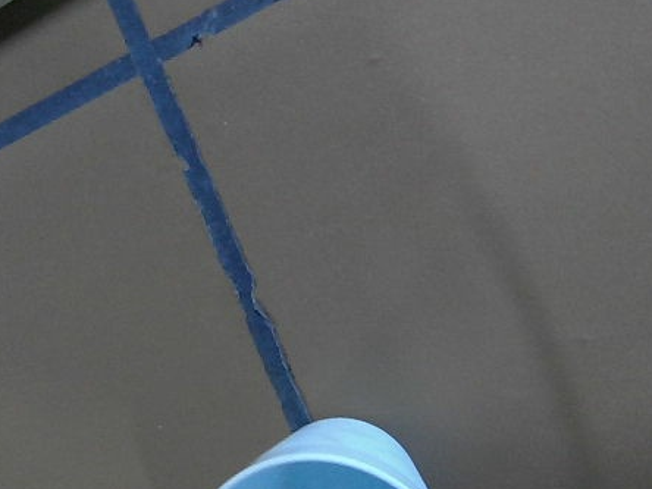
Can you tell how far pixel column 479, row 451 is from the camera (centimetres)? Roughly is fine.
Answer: 25 centimetres
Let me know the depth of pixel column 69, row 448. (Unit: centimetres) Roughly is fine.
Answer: 27 centimetres
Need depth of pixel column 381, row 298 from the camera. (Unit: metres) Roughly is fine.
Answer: 0.25 metres
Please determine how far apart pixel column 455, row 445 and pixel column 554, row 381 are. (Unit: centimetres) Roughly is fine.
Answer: 4 centimetres
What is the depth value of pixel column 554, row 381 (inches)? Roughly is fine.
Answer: 10 inches
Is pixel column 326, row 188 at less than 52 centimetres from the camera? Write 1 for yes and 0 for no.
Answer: 1
